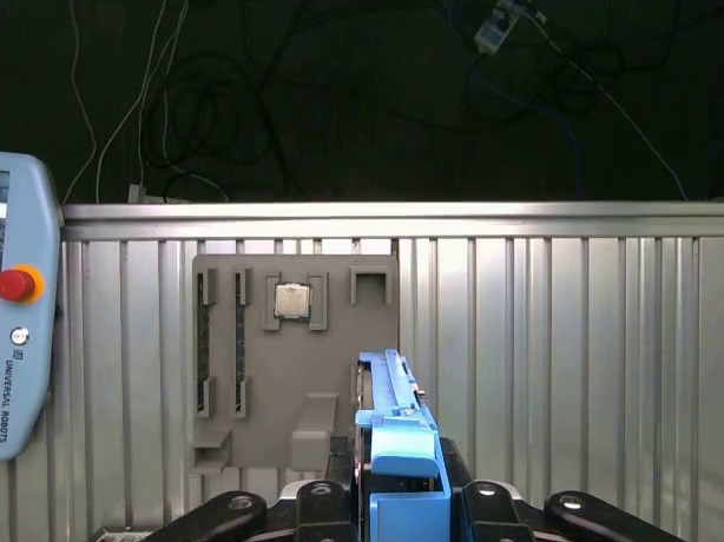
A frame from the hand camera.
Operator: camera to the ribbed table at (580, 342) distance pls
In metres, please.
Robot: 0.482 m
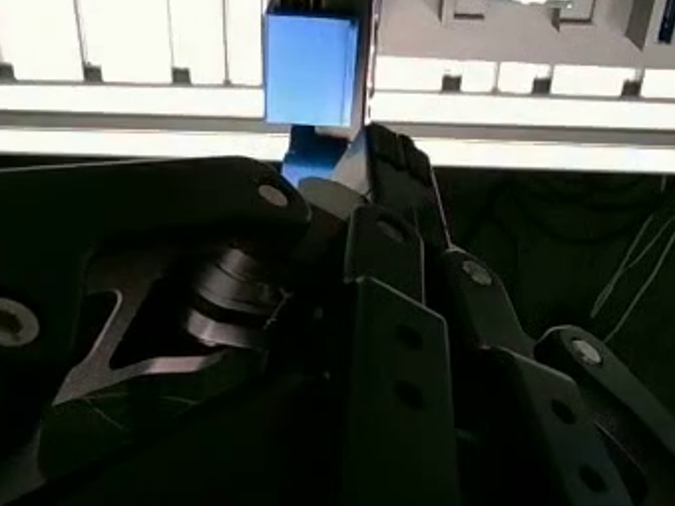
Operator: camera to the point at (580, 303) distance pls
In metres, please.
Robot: 1.437 m
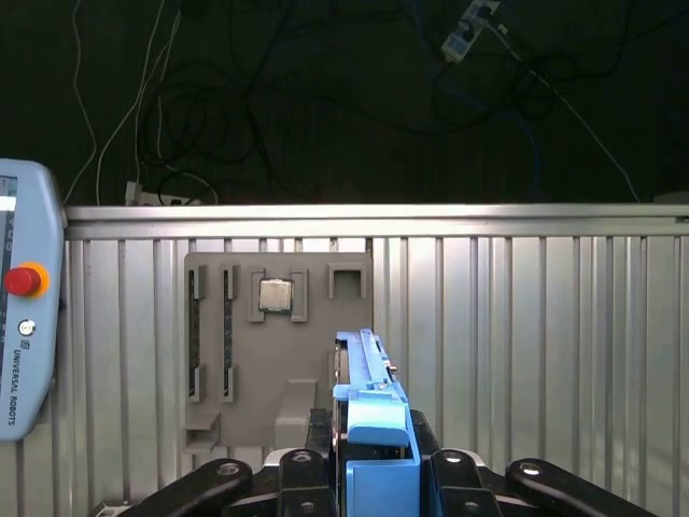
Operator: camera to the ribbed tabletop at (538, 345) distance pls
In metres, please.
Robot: 0.486 m
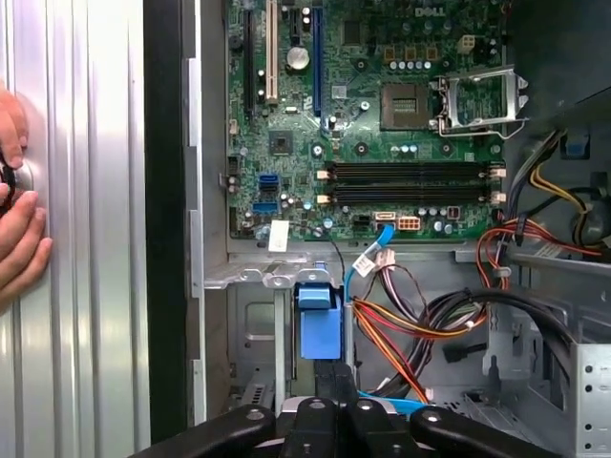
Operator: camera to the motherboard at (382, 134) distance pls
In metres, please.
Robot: 0.337 m
